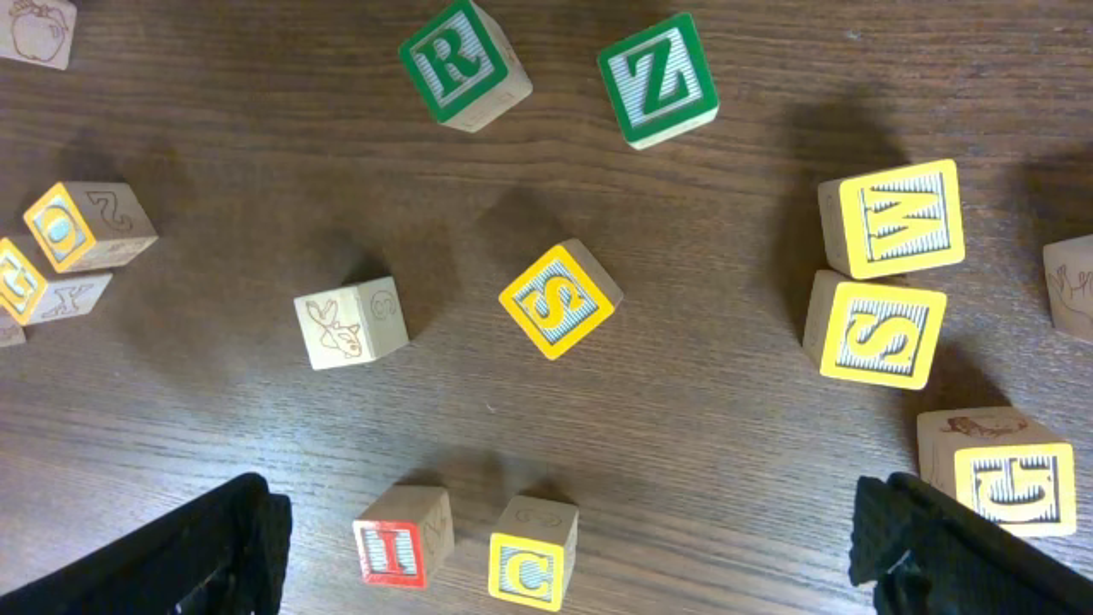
[request] For reaching the yellow cube at (564, 298), does the green-edged cube at (654, 67) go up or down in the picture?
a: up
b: down
[reply] b
[request] Is the green-edged cube at (654, 67) narrow enough to fit between the fingers when they open to 20 mm?
a: No
b: Yes
[reply] a
